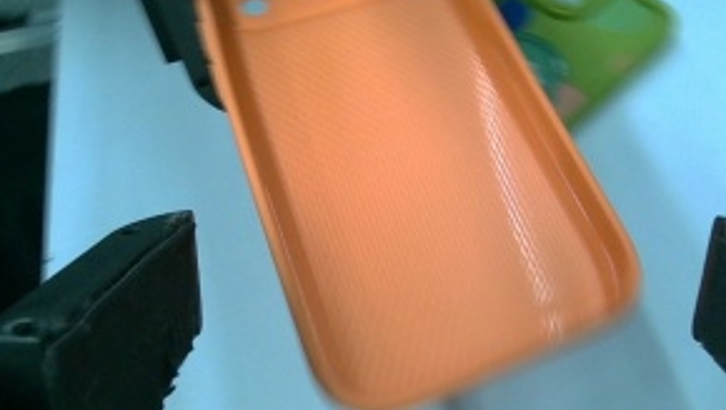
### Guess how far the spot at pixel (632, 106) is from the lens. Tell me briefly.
The spot at pixel (632, 106) lies at roughly 9.1 in from the camera.

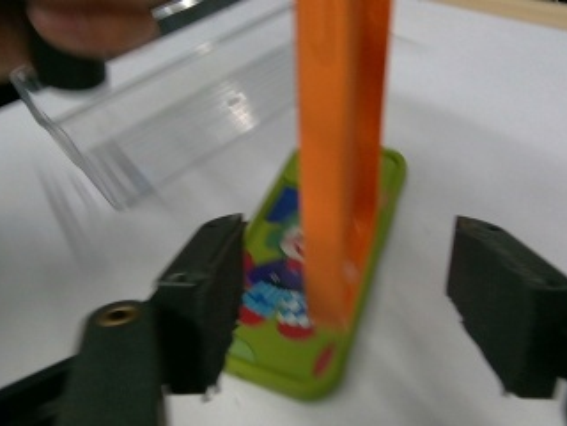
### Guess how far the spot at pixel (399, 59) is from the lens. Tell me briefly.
The spot at pixel (399, 59) lies at roughly 12.9 in from the camera.

